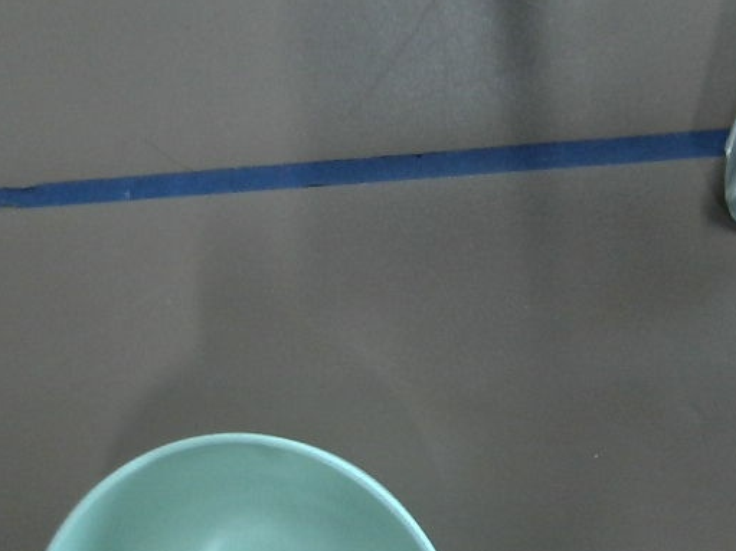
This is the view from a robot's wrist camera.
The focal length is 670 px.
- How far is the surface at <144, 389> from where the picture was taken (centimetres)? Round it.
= 27
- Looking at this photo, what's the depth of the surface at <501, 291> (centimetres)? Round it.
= 25
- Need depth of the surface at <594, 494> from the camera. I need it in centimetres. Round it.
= 24
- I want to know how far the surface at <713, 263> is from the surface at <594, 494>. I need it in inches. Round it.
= 4
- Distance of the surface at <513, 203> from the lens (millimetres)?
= 252
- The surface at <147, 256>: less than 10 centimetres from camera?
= No
